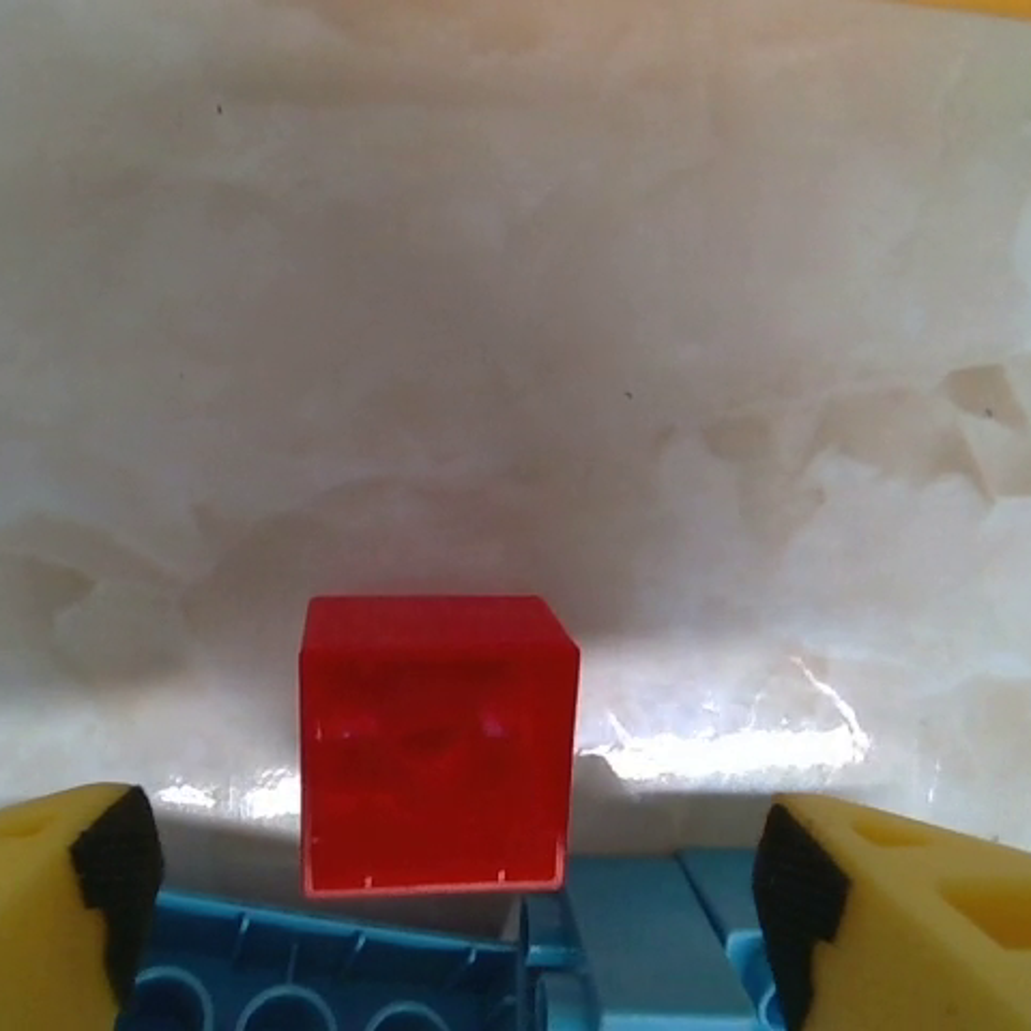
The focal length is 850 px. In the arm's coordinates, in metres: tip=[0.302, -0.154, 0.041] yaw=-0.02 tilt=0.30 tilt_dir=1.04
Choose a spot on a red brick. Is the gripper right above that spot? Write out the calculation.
Red brick: pixel (437, 742)
Going straight down, the gripper lands at: (446, 799)
Error right in the picture ≈ -0.001 m
Error up in the picture ≈ 0.007 m
Picture right, in the arm's axes = (cos(yaw), sin(yaw)) = (cos(-0.02), sin(-0.02)) = (1.000, -0.020)
Picture up, in the arm's axes = (-sin(yaw), cos(yaw)) = (0.020, 1.000)
Move = error right × picture right + error up × picture up = -0.001 × (1.000, -0.020) + 0.007 × (0.020, 1.000) = (-0.001, 0.007) m
Goal = tip + move = (0.302, -0.154) + (-0.001, 0.007) = (0.301, -0.147) m
Distance to move = √((-0.001)² + 0.007²) = 0.007 m
Lined up (within 0.02 m)? 0.007 < 0.02, so yes
